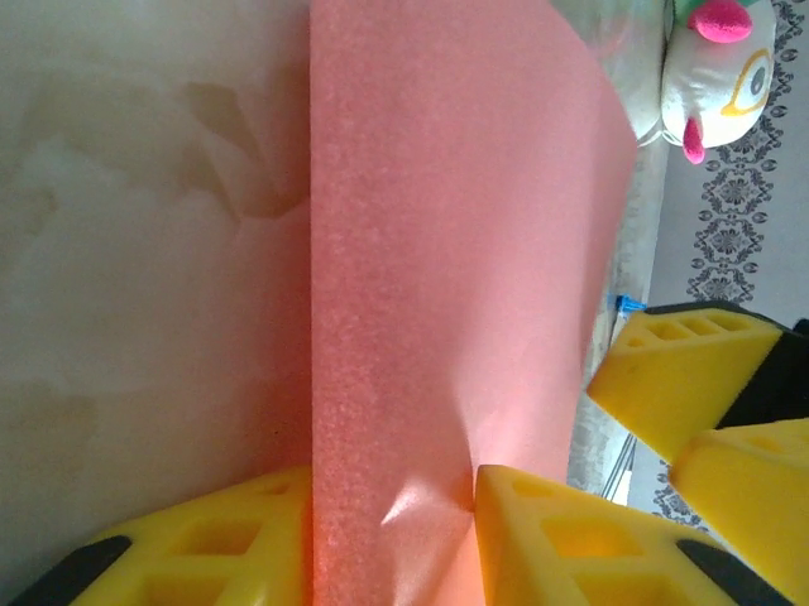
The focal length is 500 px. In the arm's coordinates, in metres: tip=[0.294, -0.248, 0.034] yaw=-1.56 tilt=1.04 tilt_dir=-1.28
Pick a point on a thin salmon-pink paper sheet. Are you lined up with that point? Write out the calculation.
Thin salmon-pink paper sheet: at (473, 142)
Spot straight below the gripper: (400, 488)
Error right in the image ≈ 0.024 m
Error up in the image ≈ 0.065 m
Image right, in the arm's axes = (cos(yaw), sin(yaw)) = (cos(-1.56), sin(-1.56)) = (0.011, -1.000)
Image up, in the arm's axes = (-sin(yaw), cos(yaw)) = (1.000, 0.011)
Move = error right · image right + error up · image up = 0.024 · (0.011, -1.000) + 0.065 · (1.000, 0.011) = (0.065, -0.023) m
Goal = tip + move = (0.294, -0.248) + (0.065, -0.023) = (0.359, -0.271) m
Distance to move = √(0.065² + (-0.023)²) = 0.069 m
Lined up (within 0.02 m)? 0.069 ≥ 0.02, so no
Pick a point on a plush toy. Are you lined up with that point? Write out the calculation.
Plush toy: at (717, 70)
Spot straight below the gripper: (400, 488)
Error right in the image ≈ 0.416 m
Error up in the image ≈ 0.156 m
Image right, in the arm's axes = (cos(yaw), sin(yaw)) = (cos(-1.56), sin(-1.56)) = (0.011, -1.000)
Image up, in the arm's axes = (-sin(yaw), cos(yaw)) = (1.000, 0.011)
Move = error right · image right + error up · image up = 0.416 · (0.011, -1.000) + 0.156 · (1.000, 0.011) = (0.161, -0.414) m
Goal = tip + move = (0.294, -0.248) + (0.161, -0.414) = (0.455, -0.662) m
Distance to move = √(0.161² + (-0.414)²) = 0.444 m
Lined up (within 0.02 m)? 0.444 ≥ 0.02, so no
